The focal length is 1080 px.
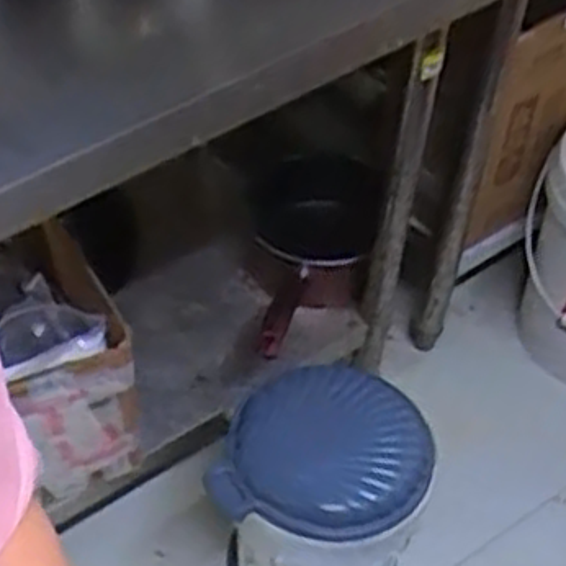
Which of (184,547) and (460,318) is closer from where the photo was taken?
(184,547)

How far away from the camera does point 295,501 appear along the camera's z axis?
49.65 inches

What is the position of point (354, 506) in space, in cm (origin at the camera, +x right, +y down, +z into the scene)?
(8.5, 26.4, 127.1)

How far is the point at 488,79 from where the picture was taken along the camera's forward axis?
1.37 m

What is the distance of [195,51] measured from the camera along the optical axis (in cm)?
113.3

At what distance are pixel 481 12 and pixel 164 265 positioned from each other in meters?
0.61

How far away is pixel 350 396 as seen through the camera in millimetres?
1426

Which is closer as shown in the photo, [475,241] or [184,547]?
[184,547]

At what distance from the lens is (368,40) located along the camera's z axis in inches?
43.41

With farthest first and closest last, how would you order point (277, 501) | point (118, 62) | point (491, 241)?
point (491, 241)
point (277, 501)
point (118, 62)

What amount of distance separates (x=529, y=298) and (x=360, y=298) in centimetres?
36.4

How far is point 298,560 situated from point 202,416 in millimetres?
314

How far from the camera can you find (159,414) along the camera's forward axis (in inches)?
59.13

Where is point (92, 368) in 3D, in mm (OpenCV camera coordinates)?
(-227, 102, 1277)

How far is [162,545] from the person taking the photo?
1571mm

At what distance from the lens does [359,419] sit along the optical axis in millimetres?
1386

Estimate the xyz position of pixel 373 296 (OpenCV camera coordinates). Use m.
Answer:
(0.133, 0.022, 1.620)

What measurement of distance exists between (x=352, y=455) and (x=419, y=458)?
82mm

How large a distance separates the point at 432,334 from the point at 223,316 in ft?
1.48

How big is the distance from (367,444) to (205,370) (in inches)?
12.01

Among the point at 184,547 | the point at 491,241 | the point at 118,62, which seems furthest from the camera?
the point at 491,241

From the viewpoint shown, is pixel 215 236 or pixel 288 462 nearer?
pixel 288 462

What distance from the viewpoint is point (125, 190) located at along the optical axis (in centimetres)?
170.4
